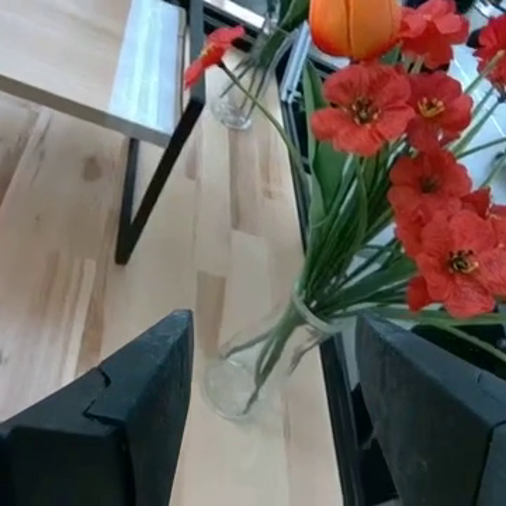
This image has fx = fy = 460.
In its own frame, the gripper should go toward the orange tulip located at (353, 23) by 1 inch to the right and 3 inches up.
The fingertips would come level with the orange tulip located at (353, 23) after a forward move of 4 inches.
